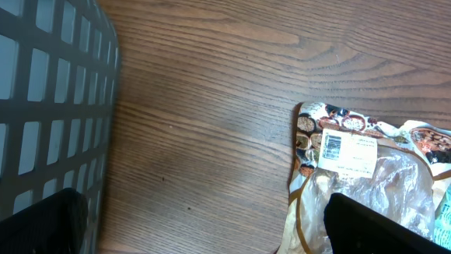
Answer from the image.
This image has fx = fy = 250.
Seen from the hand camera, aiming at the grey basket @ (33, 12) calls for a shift up.
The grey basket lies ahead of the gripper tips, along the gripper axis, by 62 mm.
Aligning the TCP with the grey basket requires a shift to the left.
